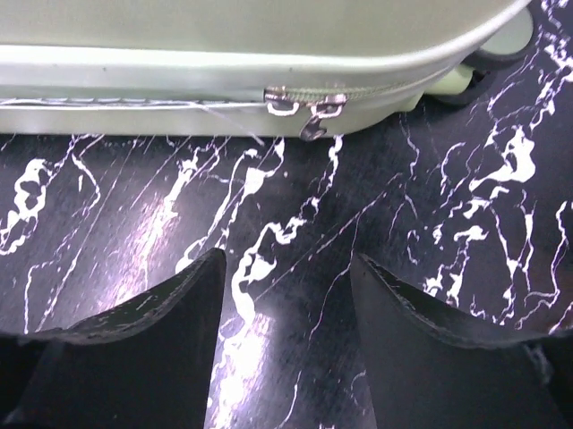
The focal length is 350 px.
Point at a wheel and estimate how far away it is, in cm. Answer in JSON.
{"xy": [508, 46], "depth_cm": 19.9}
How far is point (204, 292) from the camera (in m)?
0.115
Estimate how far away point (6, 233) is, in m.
0.246
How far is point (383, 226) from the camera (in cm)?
24.5
